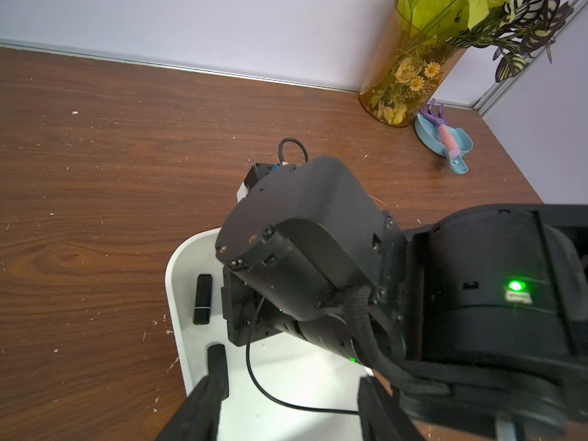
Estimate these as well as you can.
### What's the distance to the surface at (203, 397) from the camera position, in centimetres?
Close to 7.6 centimetres.

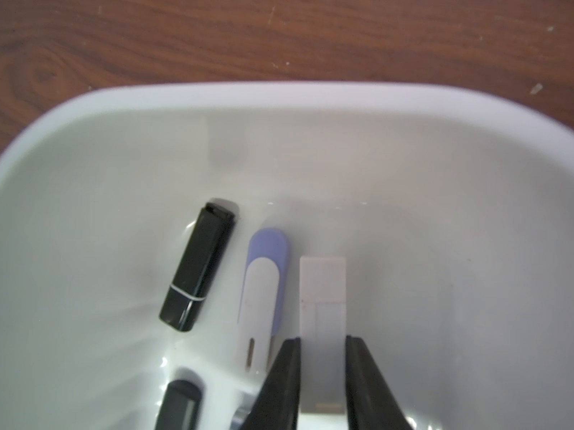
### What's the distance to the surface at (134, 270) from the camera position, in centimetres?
Close to 11.6 centimetres.

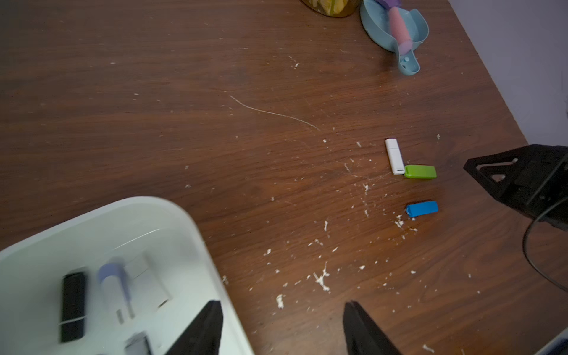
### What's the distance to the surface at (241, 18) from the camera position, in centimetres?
Close to 33.8 centimetres.

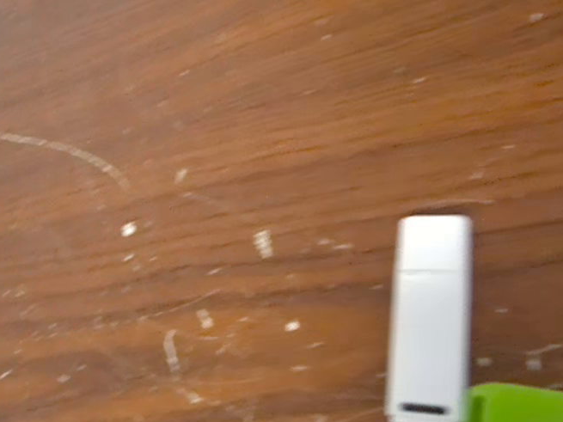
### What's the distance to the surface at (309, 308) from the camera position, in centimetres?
Close to 18.6 centimetres.

